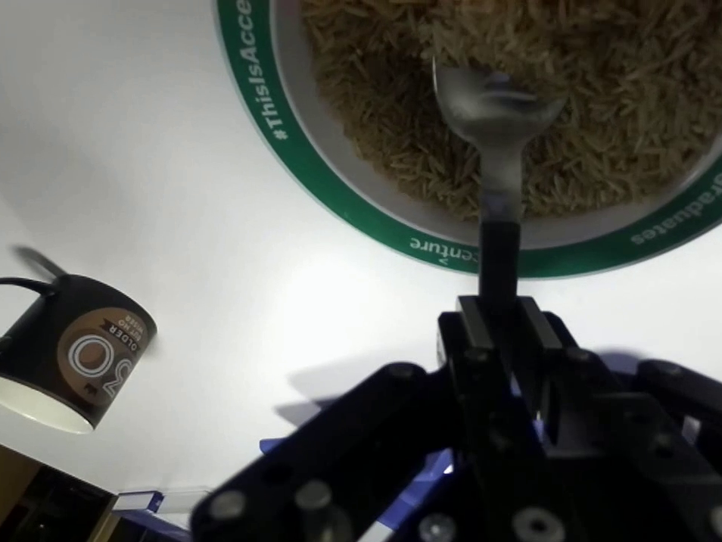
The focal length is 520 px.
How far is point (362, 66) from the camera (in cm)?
16.4
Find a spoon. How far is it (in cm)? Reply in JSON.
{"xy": [497, 116], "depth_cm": 14.8}
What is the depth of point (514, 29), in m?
0.139
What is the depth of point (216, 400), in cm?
52.5
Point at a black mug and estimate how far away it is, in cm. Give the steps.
Position in the image: (53, 369)
Opposite edges: (0, 403), (81, 276)
Size in the image = sqrt((81 - 0)^2 + (403 - 276)^2) = 151 px
Actual size ≈ 10.6 cm
Depth = focal length * actual size / size in the image = 520 * 10.6 / 151 = 36.5 cm
